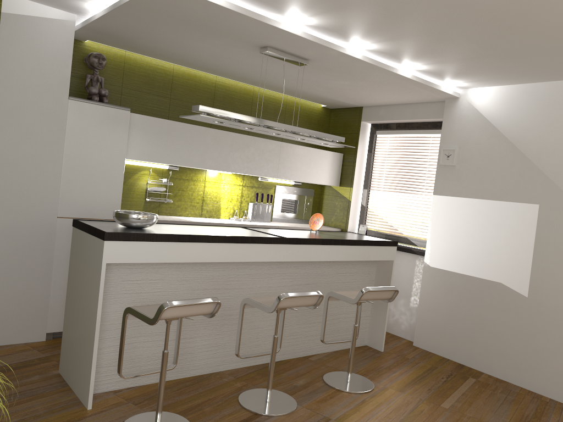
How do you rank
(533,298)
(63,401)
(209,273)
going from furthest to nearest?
1. (533,298)
2. (209,273)
3. (63,401)

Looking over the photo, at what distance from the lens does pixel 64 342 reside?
11.5 ft

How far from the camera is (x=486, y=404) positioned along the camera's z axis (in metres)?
3.90

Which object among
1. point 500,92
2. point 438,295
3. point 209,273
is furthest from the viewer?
point 438,295

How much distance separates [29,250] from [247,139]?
2457mm

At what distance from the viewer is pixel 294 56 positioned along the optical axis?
4166 mm

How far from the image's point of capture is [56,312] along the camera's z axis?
4.19m

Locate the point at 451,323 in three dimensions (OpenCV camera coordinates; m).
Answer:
(1.73, 1.15, 4.95)

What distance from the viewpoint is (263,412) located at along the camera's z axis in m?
3.29

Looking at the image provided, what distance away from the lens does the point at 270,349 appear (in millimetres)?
4260

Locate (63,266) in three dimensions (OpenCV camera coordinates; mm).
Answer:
(-1873, 479, 4188)

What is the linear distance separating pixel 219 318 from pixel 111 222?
1.13 meters

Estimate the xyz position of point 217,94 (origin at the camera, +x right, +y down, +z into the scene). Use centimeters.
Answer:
(-71, -131, 548)

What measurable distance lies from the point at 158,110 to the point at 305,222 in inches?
97.3

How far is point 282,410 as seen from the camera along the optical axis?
3363 millimetres

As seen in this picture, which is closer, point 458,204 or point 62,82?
point 62,82

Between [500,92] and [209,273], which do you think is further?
[500,92]

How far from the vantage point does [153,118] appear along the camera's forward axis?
15.4 feet

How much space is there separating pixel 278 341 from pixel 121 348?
125cm

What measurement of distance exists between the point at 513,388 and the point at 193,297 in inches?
116

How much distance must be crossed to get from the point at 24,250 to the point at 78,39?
198cm

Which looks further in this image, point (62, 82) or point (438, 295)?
point (438, 295)

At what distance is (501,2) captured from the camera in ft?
9.30
